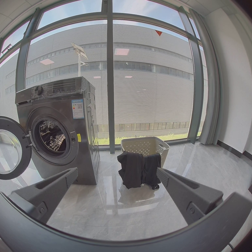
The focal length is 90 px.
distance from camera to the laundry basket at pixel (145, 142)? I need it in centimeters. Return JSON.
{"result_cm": 85.0}
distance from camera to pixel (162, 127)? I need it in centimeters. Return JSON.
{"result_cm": 131.7}
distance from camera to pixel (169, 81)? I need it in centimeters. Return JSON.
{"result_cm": 109.8}
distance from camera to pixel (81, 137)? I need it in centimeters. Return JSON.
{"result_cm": 47.8}
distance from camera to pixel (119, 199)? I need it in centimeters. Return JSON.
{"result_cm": 53.1}
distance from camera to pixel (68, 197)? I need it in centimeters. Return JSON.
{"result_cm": 46.4}
